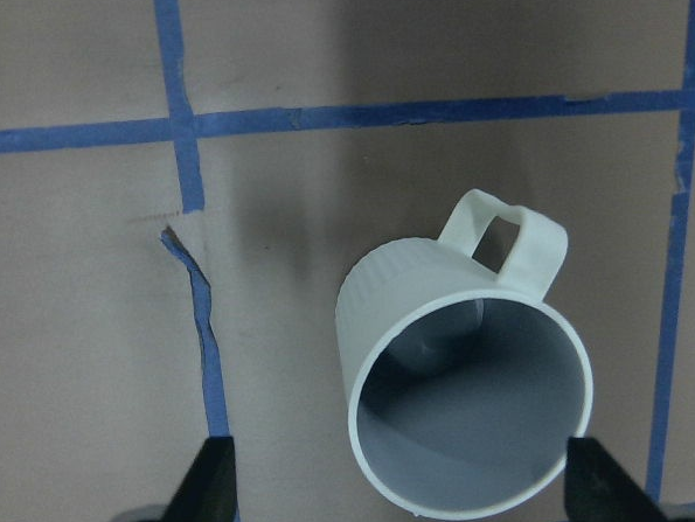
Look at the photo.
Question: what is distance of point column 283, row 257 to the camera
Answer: 24.3 cm.

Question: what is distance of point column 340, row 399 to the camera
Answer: 26.6 cm.

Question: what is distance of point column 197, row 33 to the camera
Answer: 21.5 cm.

